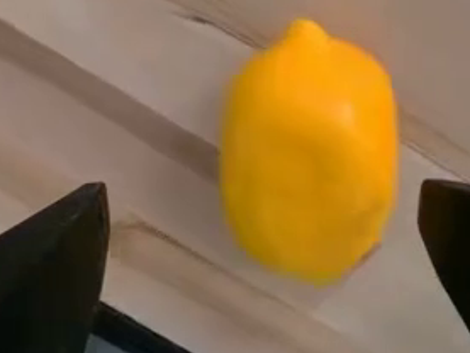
**Across, is the lemon bigger than 2 centimeters?
(1) No (2) Yes**
2

**Measure the lemon for me, longest side.
(1) 4.3 centimeters (2) 6.6 centimeters**
2

**How far into the scene is the lemon, counting from the camera?
(1) 21.2 centimeters (2) 12.7 centimeters**
2

